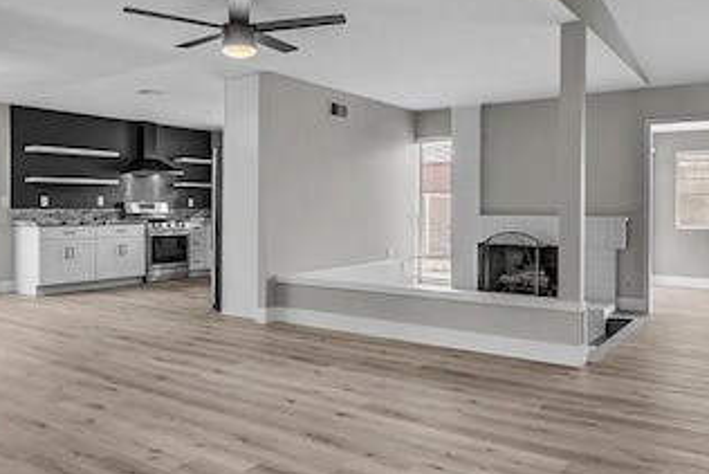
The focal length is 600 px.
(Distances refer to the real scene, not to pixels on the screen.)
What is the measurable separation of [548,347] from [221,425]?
242cm

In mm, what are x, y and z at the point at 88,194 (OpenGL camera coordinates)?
(-3939, 654, -8941)

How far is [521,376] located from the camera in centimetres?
402

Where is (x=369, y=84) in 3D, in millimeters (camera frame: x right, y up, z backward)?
(165, 1693, -6505)

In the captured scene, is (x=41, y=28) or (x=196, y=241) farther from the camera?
(x=196, y=241)

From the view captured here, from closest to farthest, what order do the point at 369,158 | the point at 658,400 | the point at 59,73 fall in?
the point at 658,400, the point at 59,73, the point at 369,158

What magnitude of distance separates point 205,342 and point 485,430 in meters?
2.77

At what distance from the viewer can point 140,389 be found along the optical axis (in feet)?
12.4

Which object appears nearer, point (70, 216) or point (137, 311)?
point (137, 311)

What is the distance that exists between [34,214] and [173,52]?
14.6 feet

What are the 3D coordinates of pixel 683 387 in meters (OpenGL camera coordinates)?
(2.10, -0.95, -3.80)

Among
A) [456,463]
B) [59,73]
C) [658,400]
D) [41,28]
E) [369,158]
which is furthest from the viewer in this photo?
[369,158]

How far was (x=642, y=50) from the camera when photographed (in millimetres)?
5316

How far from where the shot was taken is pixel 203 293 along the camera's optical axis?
7.96 m

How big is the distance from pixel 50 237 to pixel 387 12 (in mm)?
5867

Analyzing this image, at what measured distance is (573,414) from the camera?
3.29 metres

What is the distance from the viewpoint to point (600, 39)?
179 inches

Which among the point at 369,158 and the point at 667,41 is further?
the point at 369,158

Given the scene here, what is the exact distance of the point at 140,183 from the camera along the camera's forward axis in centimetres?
953

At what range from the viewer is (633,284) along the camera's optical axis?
673cm

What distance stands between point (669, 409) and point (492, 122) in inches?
200

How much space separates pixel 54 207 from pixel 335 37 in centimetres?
582

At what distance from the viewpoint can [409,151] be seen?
8.35 meters
